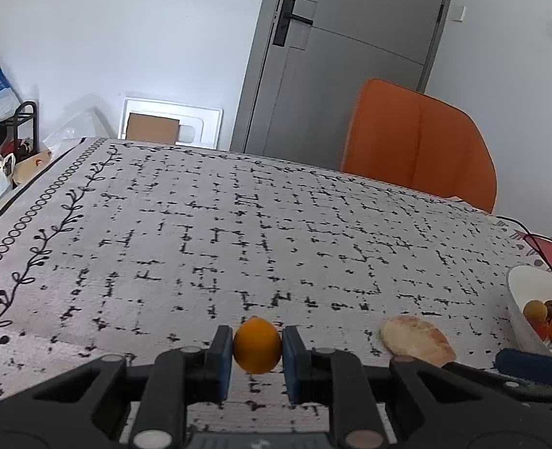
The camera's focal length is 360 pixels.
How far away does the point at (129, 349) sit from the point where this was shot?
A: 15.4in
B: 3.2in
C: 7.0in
C: 7.0in
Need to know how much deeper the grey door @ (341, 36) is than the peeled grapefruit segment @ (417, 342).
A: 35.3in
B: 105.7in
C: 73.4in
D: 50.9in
D: 50.9in
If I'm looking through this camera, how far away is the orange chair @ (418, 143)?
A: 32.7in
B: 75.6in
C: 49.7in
A: 32.7in
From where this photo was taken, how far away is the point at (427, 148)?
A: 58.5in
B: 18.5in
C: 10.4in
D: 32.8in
D: 32.8in
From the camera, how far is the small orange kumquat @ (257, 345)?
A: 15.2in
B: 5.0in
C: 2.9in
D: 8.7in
B: 5.0in
